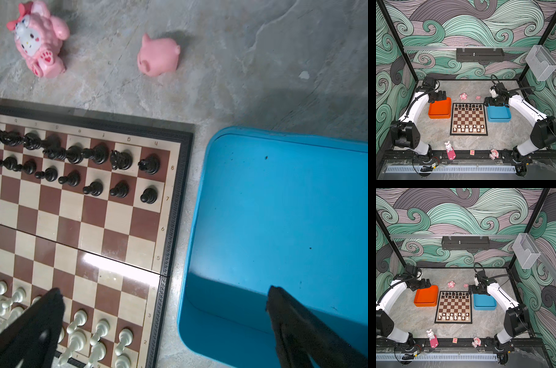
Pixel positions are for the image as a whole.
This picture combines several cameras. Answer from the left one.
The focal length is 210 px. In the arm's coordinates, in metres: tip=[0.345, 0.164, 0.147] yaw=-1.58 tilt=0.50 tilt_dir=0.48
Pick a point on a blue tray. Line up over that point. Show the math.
Blue tray: at (308, 207)
Where the gripper would land: (185, 243)
Offset right in the image ≈ 0.110 m
Offset up in the image ≈ 0.023 m
Image right, in the arm's axes = (cos(yaw), sin(yaw)) = (cos(-1.58), sin(-1.58)) = (-0.009, -1.000)
Image up, in the arm's axes = (-sin(yaw), cos(yaw)) = (1.000, -0.009)
Move = offset right · image right + offset up · image up = 0.110 · (-0.009, -1.000) + 0.023 · (1.000, -0.009) = (0.022, -0.110) m
New position = tip + move = (0.345, 0.164) + (0.022, -0.110) = (0.367, 0.054) m
Distance to move = √(0.022² + (-0.110)²) = 0.112 m
Lined up before the move (within 0.02 m)? 0.112 ≥ 0.02, so no
